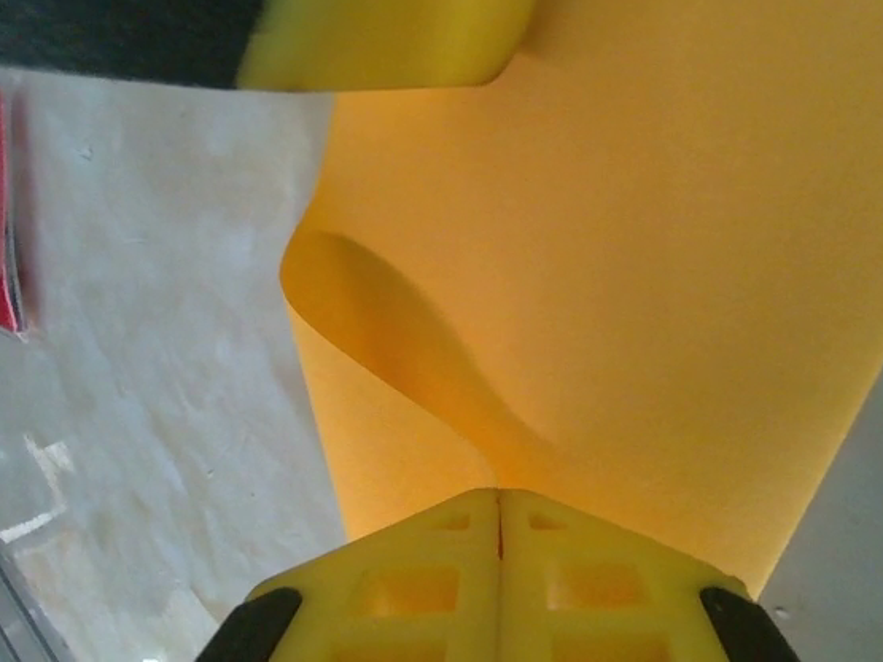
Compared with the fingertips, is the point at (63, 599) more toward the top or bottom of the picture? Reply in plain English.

The point at (63, 599) is nearer the bottom of the picture than the fingertips.

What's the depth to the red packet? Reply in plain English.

It's 7.8 inches away.

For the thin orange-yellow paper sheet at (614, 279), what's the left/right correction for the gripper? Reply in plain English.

Should be 0.7 inches right.

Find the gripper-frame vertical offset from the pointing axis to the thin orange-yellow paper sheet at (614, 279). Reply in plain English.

Move the gripper 1.3 inches up.

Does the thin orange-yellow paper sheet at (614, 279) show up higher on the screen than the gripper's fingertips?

Yes.

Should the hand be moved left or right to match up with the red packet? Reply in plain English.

Left, as far as I can tell.

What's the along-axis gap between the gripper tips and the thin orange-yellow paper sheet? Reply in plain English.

I'd say 0.6 inches.

